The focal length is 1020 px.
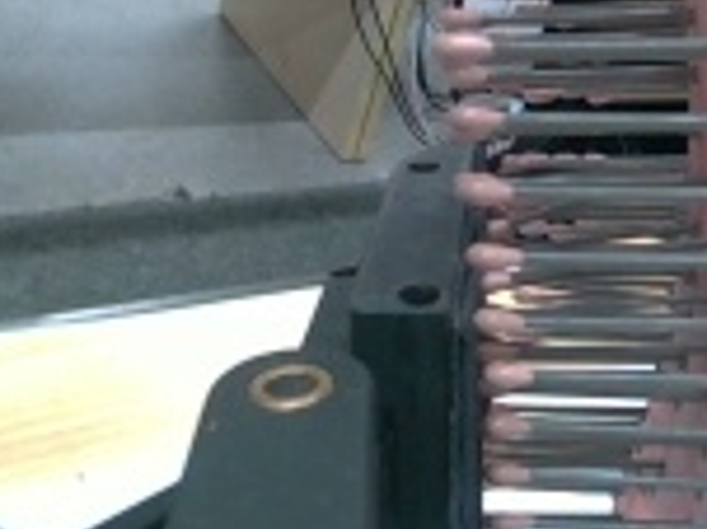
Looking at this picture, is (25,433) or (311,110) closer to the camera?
(25,433)

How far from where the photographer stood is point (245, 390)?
0.079 m

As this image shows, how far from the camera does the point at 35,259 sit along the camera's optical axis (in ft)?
4.752

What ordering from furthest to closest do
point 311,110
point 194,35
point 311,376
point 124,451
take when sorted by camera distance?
point 194,35 → point 311,110 → point 124,451 → point 311,376

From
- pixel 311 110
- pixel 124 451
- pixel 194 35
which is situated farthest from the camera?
pixel 194 35

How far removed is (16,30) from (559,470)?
195.7 centimetres

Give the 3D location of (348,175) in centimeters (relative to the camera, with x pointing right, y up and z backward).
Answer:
(-0.4, 15.4, -176.7)

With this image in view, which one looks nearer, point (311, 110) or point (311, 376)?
point (311, 376)

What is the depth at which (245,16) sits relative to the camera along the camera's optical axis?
6.681 feet

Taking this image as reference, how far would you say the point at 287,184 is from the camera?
1694 millimetres

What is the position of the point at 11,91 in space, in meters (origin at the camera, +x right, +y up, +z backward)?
(-0.543, 0.284, -1.725)

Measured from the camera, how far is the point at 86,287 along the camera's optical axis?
1.429 meters

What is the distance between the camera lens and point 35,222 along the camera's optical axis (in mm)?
1491

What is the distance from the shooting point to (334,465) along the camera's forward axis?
2.76 inches

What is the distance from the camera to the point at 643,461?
0.087 meters

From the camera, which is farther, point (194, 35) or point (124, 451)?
point (194, 35)

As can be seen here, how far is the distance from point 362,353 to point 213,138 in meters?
1.697

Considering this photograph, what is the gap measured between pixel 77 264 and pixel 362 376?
1429mm

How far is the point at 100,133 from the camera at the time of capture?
5.539 ft

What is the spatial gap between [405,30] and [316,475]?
1638 millimetres

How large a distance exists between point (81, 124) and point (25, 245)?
307 millimetres

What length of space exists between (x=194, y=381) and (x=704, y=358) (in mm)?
385

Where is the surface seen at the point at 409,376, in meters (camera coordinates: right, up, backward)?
(0.005, -0.009, -0.085)
